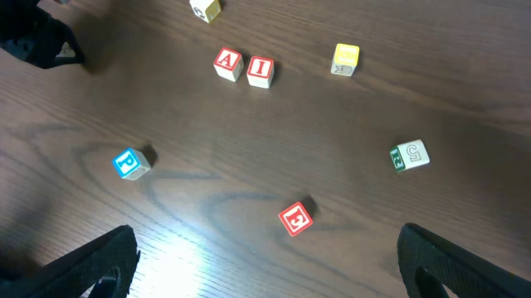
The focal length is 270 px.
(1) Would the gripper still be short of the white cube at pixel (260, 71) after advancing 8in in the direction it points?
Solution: Yes.
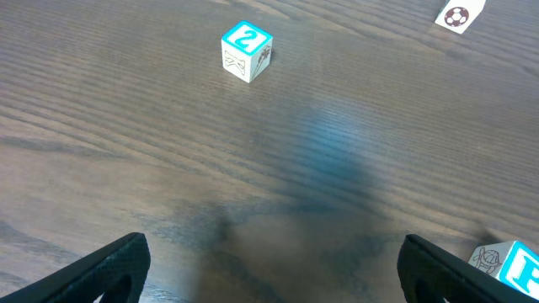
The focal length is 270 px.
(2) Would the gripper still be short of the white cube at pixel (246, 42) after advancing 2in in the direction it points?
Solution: Yes.
